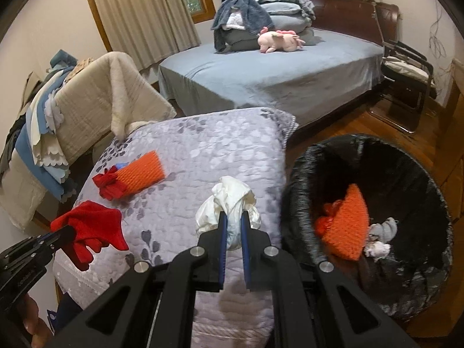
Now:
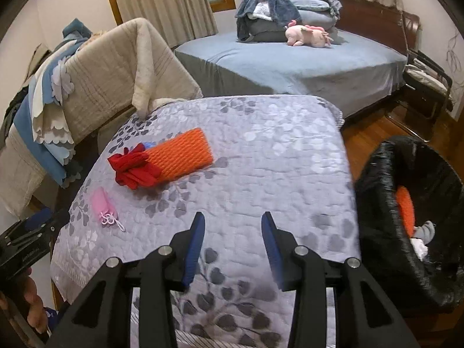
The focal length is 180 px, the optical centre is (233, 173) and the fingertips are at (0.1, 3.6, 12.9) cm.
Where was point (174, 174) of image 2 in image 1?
[137, 188]
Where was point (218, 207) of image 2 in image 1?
[164, 212]
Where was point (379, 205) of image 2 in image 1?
[290, 208]
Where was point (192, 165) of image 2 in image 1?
[148, 181]
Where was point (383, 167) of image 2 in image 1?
[301, 171]
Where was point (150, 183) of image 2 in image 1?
[118, 196]
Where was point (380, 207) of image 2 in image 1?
[290, 210]
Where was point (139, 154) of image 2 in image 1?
[111, 174]
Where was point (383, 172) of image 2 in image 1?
[299, 176]
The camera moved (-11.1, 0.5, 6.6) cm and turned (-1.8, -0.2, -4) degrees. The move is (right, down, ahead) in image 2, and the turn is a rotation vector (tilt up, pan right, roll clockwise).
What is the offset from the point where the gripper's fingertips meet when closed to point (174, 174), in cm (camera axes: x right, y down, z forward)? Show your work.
In image 1: (137, 188)
Lens distortion: too large to triangulate
Estimated depth ≈ 28.0 cm
Right of the camera ≈ -9.4 cm
Down from the camera ≈ 0.1 cm
Offset = (right, down, depth) - fingertips = (-9.4, 0.1, 28.0) - (0.1, 3.6, 12.9) = (-9.5, -3.5, 15.1) cm
Would the fingertips close on that exact spot? no
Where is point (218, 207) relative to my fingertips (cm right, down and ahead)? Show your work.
In image 1: (164, 212)
Lens distortion: too large to triangulate
Estimated depth ≈ 24.8 cm
Right of the camera = (x - centre x) × depth / focal length = (218 - 233) × 24.8 / 180 = -2.1 cm
Down from the camera = (y - centre y) × depth / focal length = (207 - 173) × 24.8 / 180 = 4.7 cm
Offset = (right, down, depth) - fingertips = (-2.1, 4.7, 24.8) - (0.1, 3.6, 12.9) = (-2.2, 1.1, 11.9) cm
Would the fingertips close on that exact spot? no
